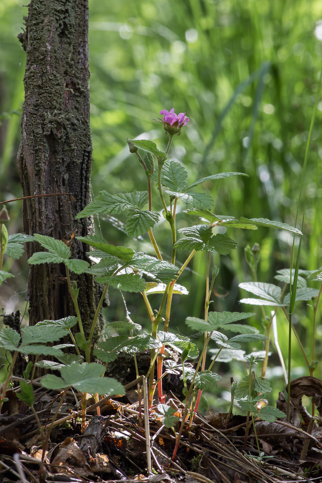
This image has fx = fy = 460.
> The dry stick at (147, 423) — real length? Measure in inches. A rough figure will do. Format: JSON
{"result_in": 3}
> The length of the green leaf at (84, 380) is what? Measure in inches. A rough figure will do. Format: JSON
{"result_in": 2}
